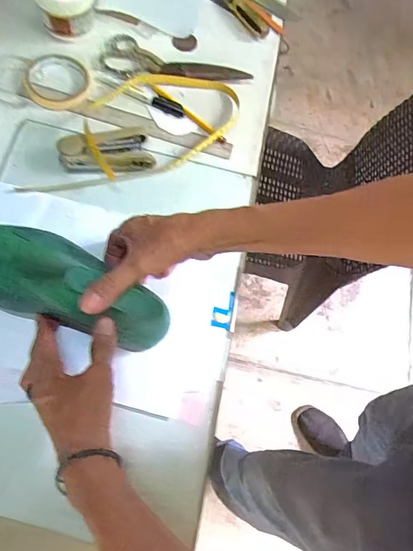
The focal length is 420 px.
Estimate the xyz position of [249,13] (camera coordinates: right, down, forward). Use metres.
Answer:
(0.067, -0.407, 0.645)

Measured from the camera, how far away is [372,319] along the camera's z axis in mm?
1282

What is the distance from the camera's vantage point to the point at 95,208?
0.523 metres

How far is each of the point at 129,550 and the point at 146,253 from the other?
0.763 feet

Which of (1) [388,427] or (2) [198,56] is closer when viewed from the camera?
(2) [198,56]

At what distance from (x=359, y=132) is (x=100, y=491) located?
1.537m

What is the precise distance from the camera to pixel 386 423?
69.4 cm

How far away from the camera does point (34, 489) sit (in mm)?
485

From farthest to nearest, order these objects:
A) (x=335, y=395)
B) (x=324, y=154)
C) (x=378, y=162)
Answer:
(x=324, y=154)
(x=335, y=395)
(x=378, y=162)

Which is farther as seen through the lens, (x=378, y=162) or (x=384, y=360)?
(x=384, y=360)

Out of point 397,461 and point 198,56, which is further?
point 198,56

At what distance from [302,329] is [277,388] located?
0.644ft

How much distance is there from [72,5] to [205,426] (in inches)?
21.50

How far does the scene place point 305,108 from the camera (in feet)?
4.911

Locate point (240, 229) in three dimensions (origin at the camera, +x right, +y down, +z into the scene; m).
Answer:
(0.031, -0.042, 0.379)

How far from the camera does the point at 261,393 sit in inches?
47.00

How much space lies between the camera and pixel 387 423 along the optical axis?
27.21 inches

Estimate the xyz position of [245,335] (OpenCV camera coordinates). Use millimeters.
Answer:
(117, 179, 1245)

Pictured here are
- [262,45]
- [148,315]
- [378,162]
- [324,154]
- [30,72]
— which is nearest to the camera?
[148,315]

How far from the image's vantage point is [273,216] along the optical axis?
0.367m

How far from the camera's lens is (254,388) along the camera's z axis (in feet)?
3.922

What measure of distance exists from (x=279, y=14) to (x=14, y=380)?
666 mm

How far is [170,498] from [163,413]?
8.7cm
